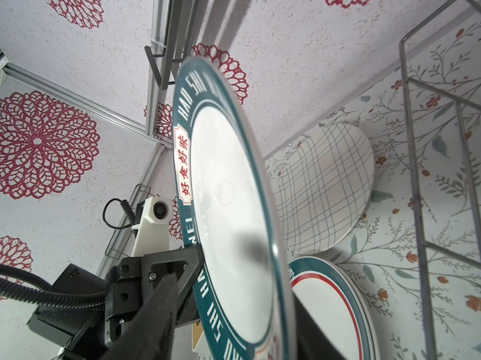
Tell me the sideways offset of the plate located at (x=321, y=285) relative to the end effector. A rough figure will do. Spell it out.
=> one hundred fifty-two millimetres to the right
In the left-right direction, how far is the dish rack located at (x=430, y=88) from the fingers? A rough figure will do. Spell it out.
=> two hundred ninety-eight millimetres to the right
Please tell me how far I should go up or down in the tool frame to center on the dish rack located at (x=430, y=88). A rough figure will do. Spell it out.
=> fifty-five millimetres up
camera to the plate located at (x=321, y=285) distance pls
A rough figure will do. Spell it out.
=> three hundred twenty-five millimetres
